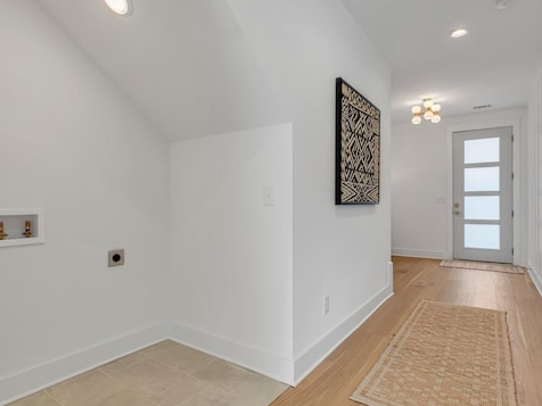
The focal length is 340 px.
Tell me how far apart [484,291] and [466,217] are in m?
2.29

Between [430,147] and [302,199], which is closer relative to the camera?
[302,199]

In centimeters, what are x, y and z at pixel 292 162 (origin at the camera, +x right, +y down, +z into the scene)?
(12, -23, 195)

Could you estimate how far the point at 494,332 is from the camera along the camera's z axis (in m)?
2.62

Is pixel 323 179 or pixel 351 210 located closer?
pixel 323 179

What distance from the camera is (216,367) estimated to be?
7.01ft

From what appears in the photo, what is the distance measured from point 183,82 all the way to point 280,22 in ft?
2.14

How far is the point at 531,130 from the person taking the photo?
4461 mm

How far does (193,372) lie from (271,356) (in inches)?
19.5

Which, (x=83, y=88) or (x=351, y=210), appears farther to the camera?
(x=351, y=210)

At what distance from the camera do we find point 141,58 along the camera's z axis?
6.45ft

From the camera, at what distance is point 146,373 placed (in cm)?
206

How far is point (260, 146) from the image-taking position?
2092 mm

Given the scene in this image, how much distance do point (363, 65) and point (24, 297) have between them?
295 cm

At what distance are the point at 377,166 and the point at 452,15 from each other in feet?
4.36

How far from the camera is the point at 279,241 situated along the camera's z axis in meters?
2.01

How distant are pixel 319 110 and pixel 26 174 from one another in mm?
1753

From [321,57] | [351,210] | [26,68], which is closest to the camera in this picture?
[26,68]

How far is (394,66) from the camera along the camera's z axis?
3704 millimetres

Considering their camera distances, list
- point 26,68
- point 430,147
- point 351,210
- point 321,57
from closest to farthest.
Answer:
point 26,68, point 321,57, point 351,210, point 430,147

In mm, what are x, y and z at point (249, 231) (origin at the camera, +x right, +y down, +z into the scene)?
(-133, 179, 2147)

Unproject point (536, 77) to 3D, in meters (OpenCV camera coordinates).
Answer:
(3.05, -1.44, 3.92)

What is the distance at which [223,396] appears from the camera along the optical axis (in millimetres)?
1823
